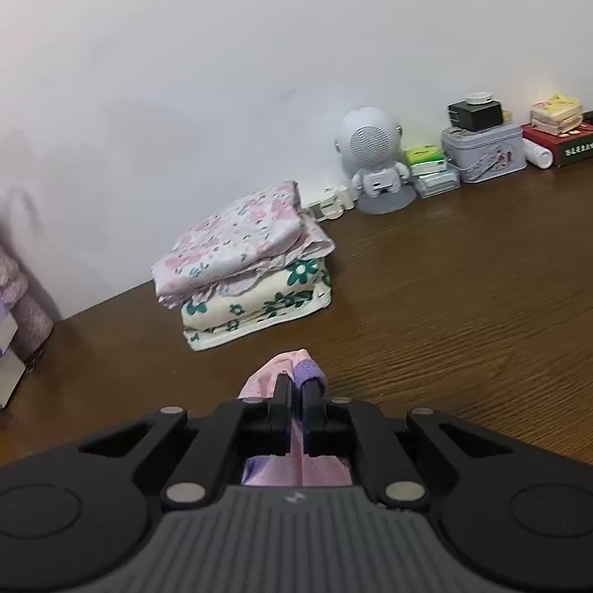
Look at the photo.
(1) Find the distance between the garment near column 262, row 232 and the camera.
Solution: Roughly 34.4 cm.
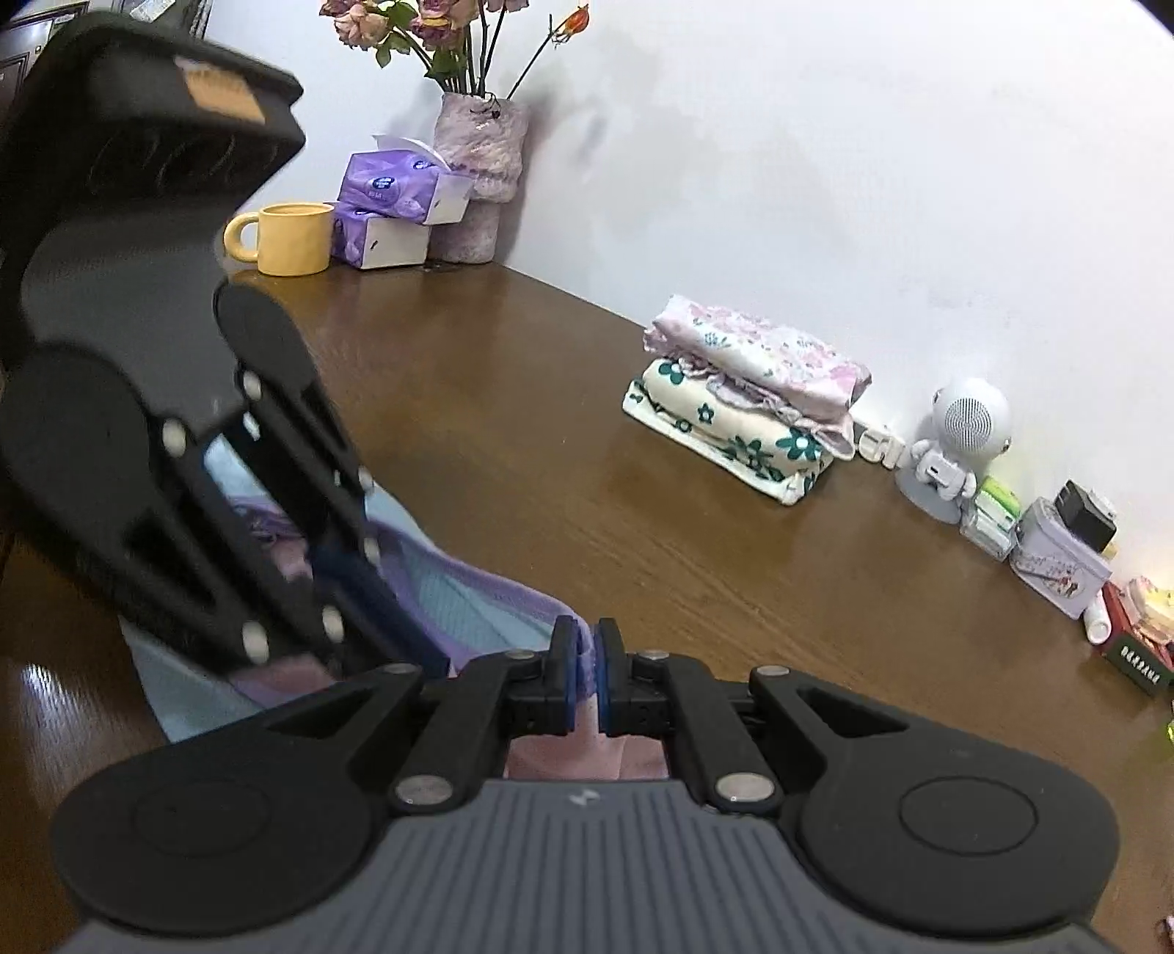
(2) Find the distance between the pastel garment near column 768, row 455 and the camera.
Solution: Roughly 37.8 cm.
